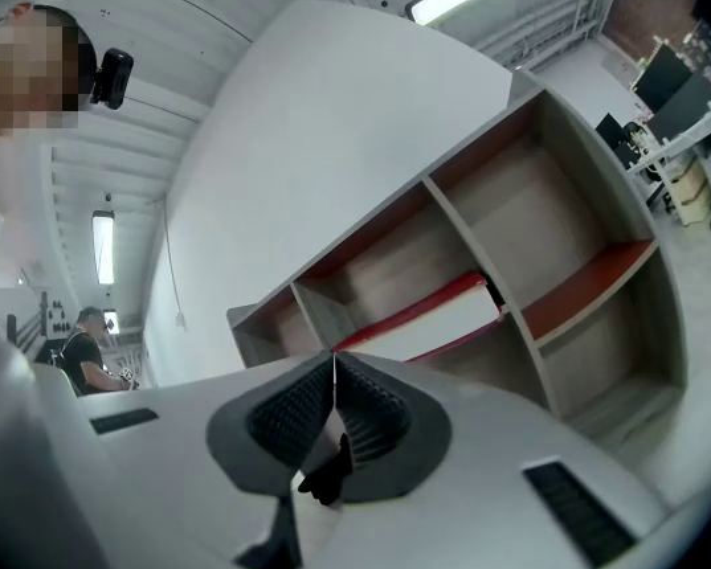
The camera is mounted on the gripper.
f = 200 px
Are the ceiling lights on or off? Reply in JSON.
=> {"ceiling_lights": "on"}
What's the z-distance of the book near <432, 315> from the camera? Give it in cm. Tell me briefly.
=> The book near <432, 315> sits about 24 centimeters away.
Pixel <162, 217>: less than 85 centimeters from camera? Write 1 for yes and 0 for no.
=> 0
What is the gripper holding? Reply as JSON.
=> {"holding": null}
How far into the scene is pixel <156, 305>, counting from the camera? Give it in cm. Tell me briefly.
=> Around 161 centimeters.
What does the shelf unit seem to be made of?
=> Wood or wood-look board
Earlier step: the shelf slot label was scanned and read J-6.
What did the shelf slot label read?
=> The shelf slot label read J-6.
